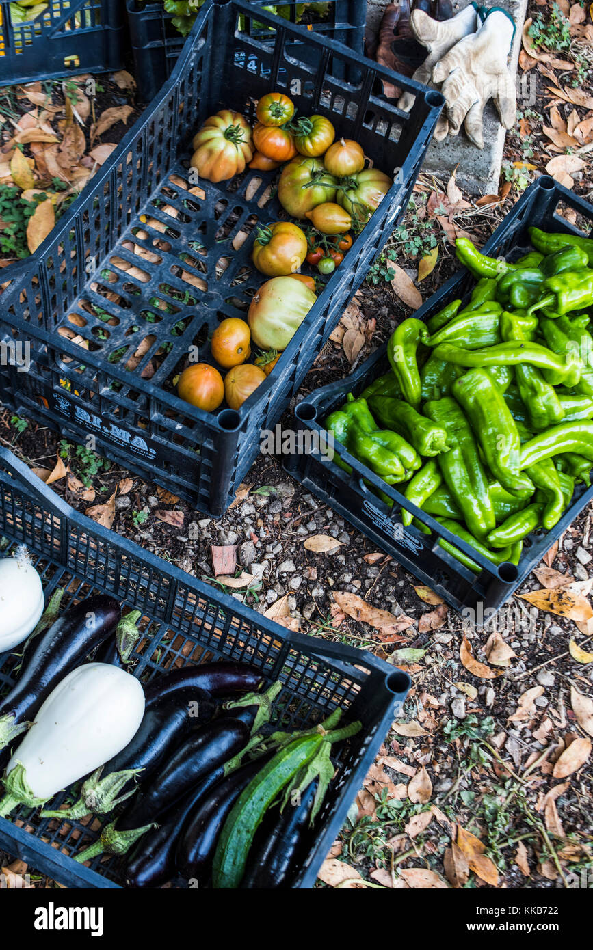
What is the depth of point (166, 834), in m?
2.373
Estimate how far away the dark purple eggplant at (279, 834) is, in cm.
228.1
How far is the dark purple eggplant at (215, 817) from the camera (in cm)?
236.7
